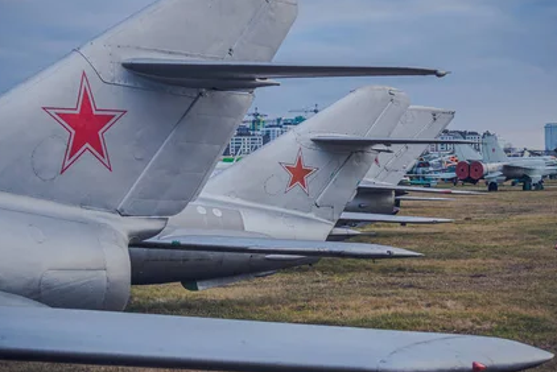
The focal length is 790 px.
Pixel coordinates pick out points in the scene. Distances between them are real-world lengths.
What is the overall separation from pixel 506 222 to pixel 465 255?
9538mm

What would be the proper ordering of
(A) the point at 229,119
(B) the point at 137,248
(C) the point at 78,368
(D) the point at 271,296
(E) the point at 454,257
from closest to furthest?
1. (A) the point at 229,119
2. (C) the point at 78,368
3. (B) the point at 137,248
4. (D) the point at 271,296
5. (E) the point at 454,257

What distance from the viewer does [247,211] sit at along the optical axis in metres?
11.3

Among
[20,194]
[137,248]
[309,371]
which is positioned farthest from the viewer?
[137,248]

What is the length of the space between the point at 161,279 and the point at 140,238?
12.7ft

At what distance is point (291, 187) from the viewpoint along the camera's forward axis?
1190 cm

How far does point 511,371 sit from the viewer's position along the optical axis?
3.34 meters

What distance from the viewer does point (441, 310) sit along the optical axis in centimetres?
1081

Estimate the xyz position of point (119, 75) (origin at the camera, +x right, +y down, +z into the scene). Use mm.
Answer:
(-1205, -835, 5961)

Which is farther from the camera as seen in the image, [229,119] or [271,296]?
[271,296]

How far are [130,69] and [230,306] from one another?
6016mm

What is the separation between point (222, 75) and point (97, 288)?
1871mm

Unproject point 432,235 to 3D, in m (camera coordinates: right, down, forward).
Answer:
(4.55, 1.46, 23.20)

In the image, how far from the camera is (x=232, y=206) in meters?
11.2

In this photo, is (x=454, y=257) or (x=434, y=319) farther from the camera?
(x=454, y=257)

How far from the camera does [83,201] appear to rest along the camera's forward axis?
5.80 m

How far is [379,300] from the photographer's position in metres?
11.7

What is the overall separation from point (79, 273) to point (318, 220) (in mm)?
7162

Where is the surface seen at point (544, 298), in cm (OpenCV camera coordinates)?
(395, 168, 1163)

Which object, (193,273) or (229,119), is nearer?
(229,119)

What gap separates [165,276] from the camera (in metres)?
9.93

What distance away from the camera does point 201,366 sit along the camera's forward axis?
11.1ft

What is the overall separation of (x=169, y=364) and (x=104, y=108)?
2.98 metres
